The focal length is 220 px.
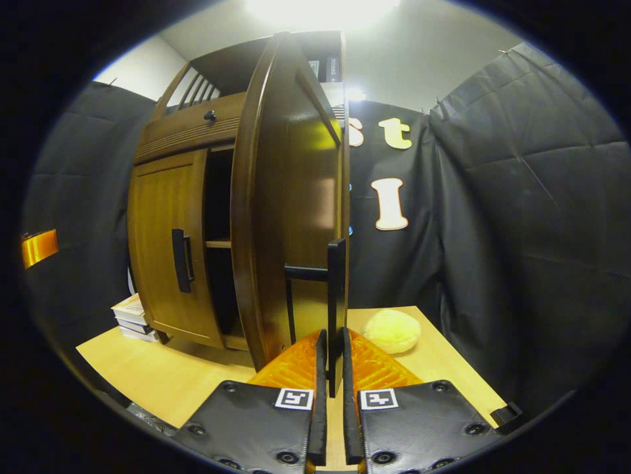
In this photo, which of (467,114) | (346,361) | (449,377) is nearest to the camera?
(346,361)

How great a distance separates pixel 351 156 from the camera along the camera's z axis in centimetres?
116.1

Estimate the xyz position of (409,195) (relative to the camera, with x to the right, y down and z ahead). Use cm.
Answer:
(54.0, -27.8, 111.0)

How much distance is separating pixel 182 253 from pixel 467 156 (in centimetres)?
112.5

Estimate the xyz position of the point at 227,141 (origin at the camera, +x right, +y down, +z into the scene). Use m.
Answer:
(-0.170, -0.205, 0.339)

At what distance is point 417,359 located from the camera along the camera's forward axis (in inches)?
17.76

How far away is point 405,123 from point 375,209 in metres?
0.729

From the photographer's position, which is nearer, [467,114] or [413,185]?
[467,114]

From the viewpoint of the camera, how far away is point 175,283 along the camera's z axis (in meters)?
0.395

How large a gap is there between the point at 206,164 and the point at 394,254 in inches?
41.31

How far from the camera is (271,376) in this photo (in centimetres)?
7.7

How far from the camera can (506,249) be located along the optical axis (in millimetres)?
529

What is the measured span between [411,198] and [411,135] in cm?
49.6

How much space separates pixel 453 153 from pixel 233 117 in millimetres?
1027

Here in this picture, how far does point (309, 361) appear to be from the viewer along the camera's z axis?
92 mm

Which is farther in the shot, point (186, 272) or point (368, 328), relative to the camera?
point (368, 328)

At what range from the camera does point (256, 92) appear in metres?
0.104

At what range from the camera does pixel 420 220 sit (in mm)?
1098

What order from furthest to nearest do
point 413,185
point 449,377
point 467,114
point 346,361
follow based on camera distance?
point 413,185, point 467,114, point 449,377, point 346,361

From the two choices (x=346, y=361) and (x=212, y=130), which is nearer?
(x=346, y=361)

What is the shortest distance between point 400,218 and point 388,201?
5.04 inches

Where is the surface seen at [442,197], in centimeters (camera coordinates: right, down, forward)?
(67.8, -24.7, 97.6)

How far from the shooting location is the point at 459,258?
2.701 ft
